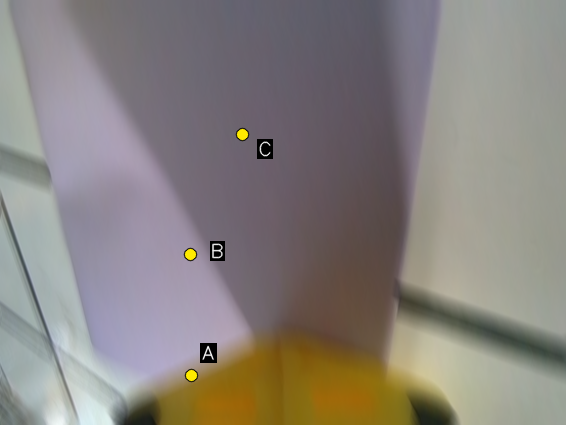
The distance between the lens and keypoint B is 9.9 cm.
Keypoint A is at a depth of 7.2 cm.
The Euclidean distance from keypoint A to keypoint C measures 4.5 cm.
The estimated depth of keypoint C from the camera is 7.5 cm.
